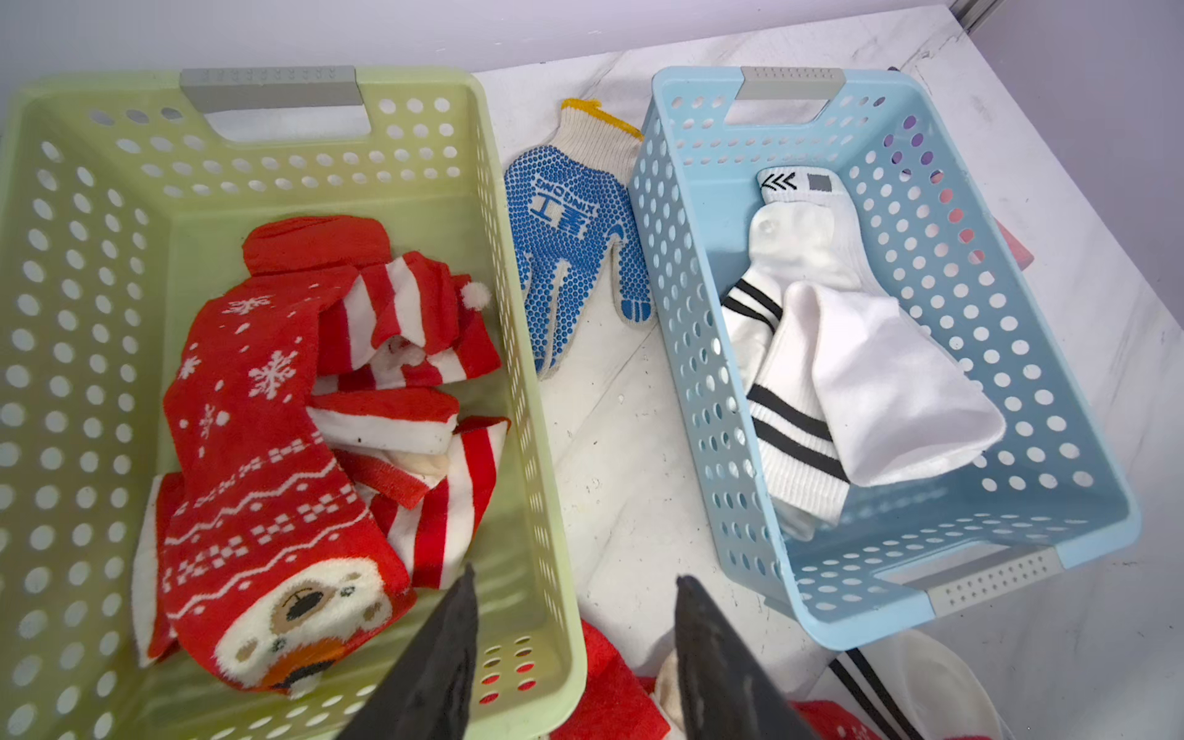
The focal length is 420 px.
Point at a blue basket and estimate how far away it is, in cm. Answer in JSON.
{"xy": [931, 546], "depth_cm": 23.5}
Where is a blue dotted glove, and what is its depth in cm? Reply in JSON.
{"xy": [573, 224], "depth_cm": 30.5}
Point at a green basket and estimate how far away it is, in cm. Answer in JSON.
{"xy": [133, 201], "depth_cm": 23.4}
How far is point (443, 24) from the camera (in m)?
0.32
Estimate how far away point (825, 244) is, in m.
0.32
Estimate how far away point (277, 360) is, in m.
0.18
